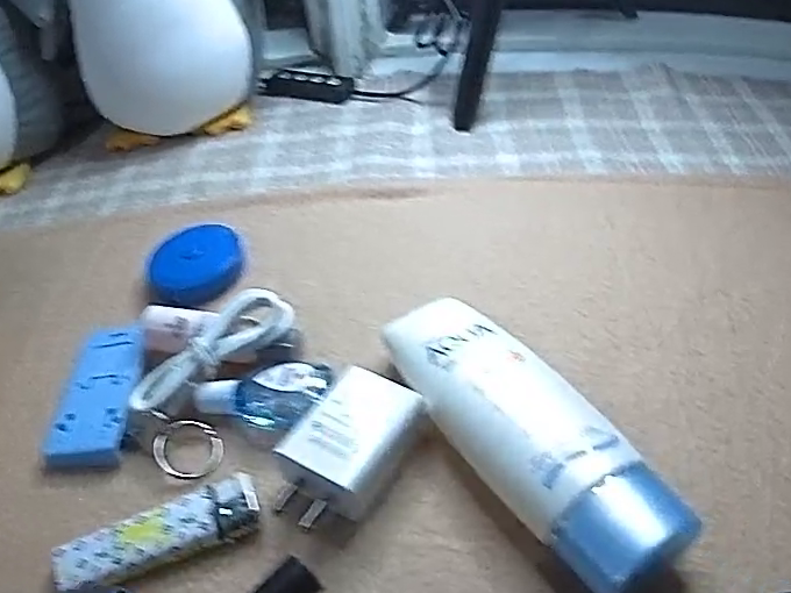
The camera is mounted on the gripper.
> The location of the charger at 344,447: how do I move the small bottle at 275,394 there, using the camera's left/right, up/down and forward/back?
0.031 m to the right, then 0.018 m down, then 0.027 m back
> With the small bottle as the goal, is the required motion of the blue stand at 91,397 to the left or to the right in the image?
right
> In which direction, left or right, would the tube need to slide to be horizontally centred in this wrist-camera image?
left
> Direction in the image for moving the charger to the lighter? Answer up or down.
down
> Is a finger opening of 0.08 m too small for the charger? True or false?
false
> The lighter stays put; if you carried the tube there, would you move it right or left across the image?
left
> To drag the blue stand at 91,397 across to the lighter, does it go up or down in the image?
down
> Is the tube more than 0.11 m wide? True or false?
false
